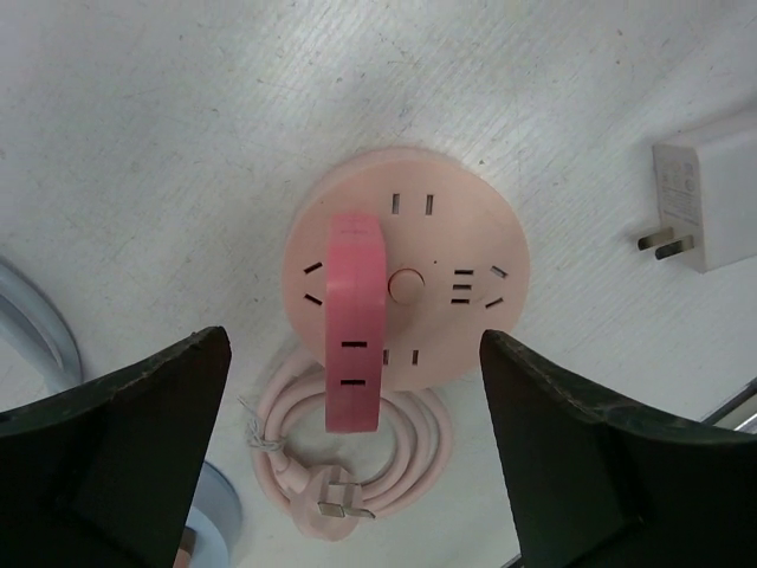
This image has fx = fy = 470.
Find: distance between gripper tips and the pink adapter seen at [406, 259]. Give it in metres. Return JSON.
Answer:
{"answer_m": 0.046}
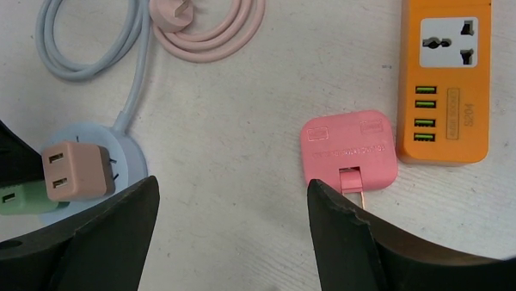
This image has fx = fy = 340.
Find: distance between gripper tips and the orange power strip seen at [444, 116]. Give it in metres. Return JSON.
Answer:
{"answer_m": 0.152}
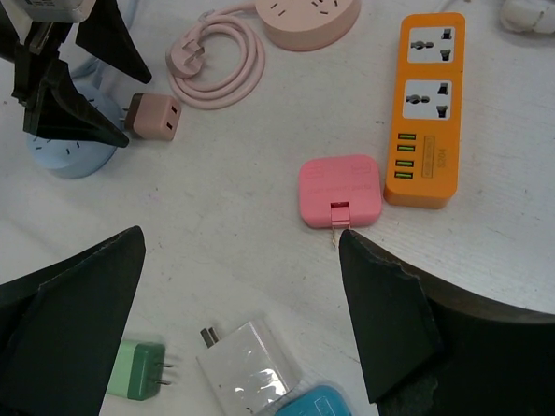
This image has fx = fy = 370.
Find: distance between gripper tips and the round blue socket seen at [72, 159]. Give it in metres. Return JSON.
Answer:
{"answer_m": 0.286}
